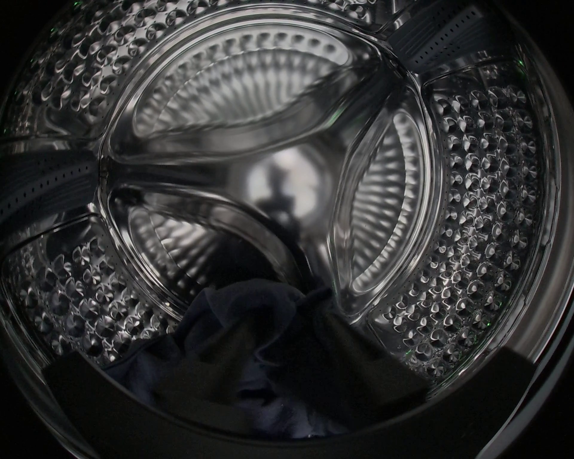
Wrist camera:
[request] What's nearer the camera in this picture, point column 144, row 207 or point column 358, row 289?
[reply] Point column 144, row 207
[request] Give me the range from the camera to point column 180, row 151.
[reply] 0.129 m
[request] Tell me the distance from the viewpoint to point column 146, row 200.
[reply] 0.147 m
